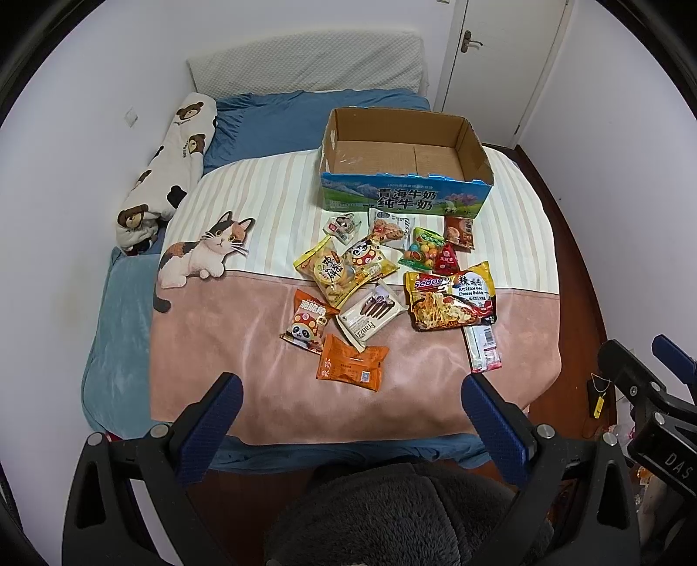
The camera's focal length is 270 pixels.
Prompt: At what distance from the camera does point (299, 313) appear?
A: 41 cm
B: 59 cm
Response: A

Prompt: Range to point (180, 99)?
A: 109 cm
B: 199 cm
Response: A

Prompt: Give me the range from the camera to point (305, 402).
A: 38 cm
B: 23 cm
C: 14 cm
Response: A

